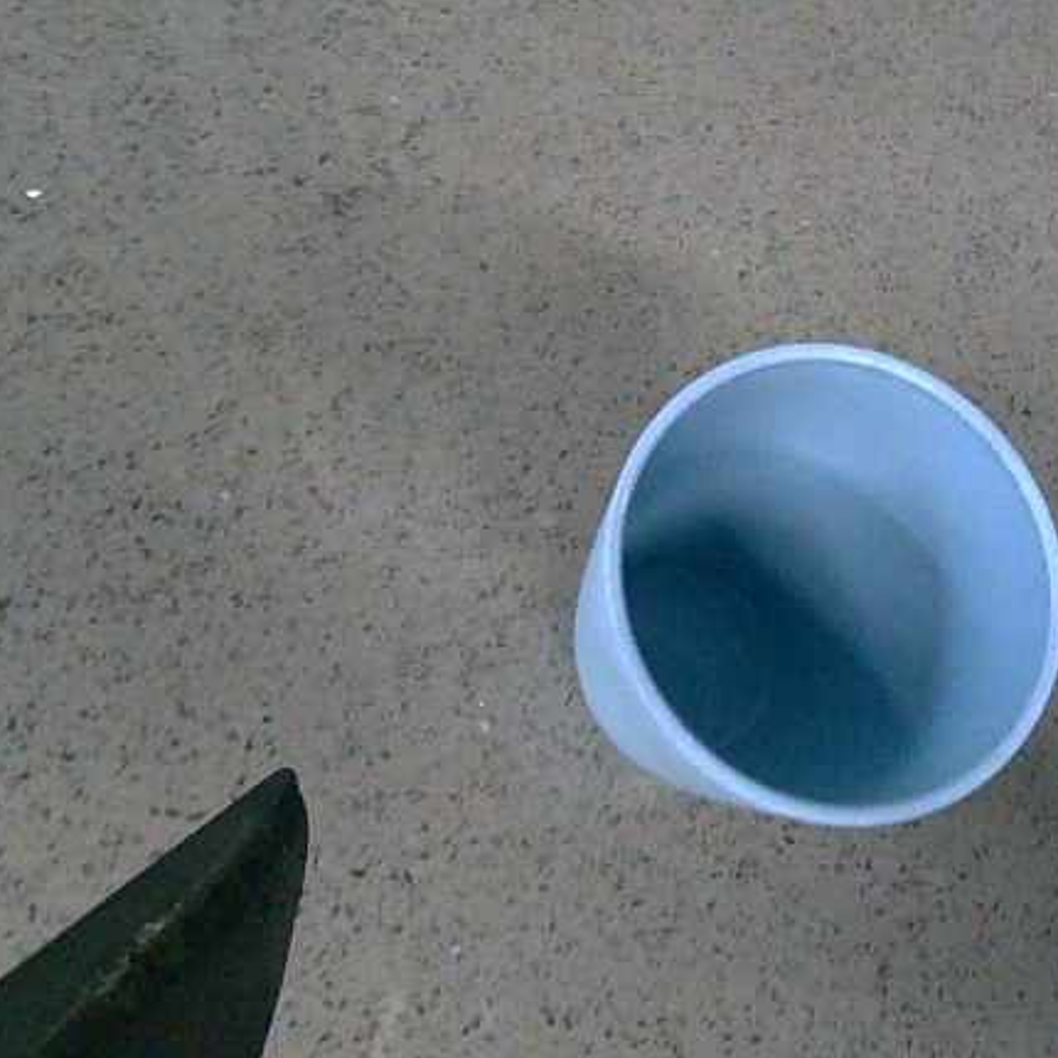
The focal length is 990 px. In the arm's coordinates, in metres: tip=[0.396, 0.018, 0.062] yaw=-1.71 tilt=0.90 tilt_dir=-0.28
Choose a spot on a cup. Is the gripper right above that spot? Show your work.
Cup: pixel (823, 613)
Where the gripper would land: (543, 898)
Error right in the picture ≈ 0.059 m
Error up in the picture ≈ 0.063 m
Picture right, in the arm's axes = (cos(yaw), sin(yaw)) = (cos(-1.71), sin(-1.71)) = (-0.139, -0.990)
Picture up, in the arm's axes = (-sin(yaw), cos(yaw)) = (0.990, -0.139)
Move = error right · picture right + error up · picture up = 0.059 · (-0.139, -0.990) + 0.063 · (0.990, -0.139) = (0.054, -0.067) m
New position = tip + move = (0.396, 0.018) + (0.054, -0.067) = (0.450, -0.049) m
Length of the move = √(0.054² + (-0.067)²) = 0.086 m
Lined up (within 0.02 m)? 0.086 ≥ 0.02, so no
